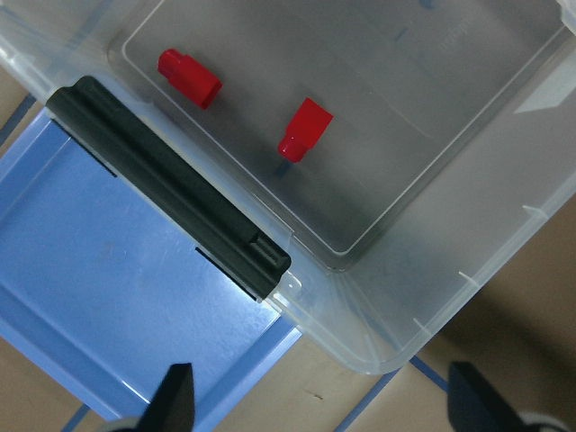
**How deep is the tray at (108, 270) relative to the fingertips, in the gripper's pointing direction?
A. 28 centimetres B. 55 centimetres C. 39 centimetres D. 20 centimetres**
A. 28 centimetres

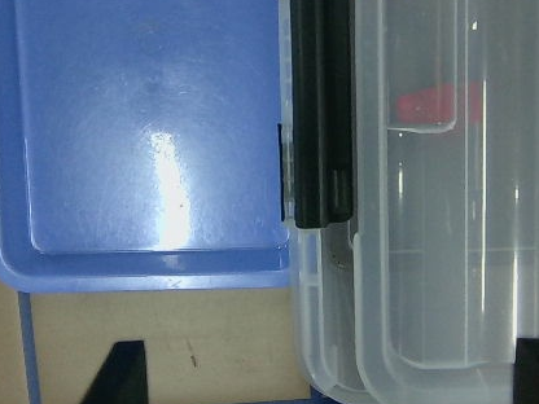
**How deep is the latch at (320, 55) relative to the fingertips, in the gripper's pointing direction?
A. 16 centimetres B. 165 centimetres C. 75 centimetres D. 34 centimetres**
A. 16 centimetres

